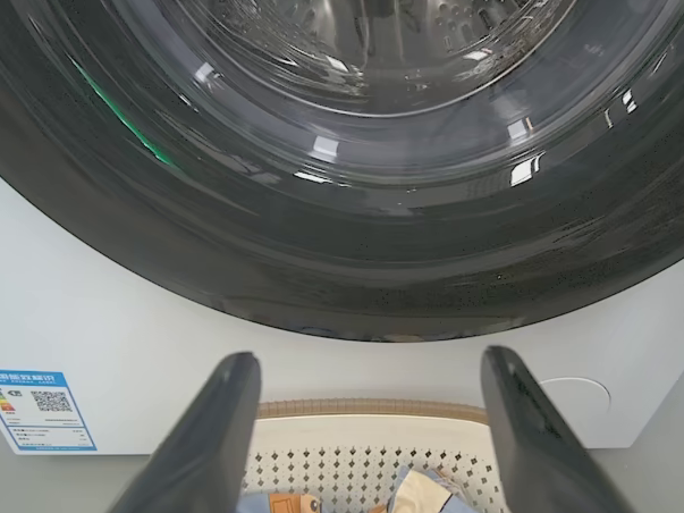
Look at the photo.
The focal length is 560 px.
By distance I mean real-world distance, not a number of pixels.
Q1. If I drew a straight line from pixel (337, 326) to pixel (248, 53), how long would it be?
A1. 16.6 centimetres.

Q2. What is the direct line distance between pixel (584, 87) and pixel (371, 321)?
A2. 18.5 centimetres.

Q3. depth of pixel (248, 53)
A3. 31.0 centimetres.

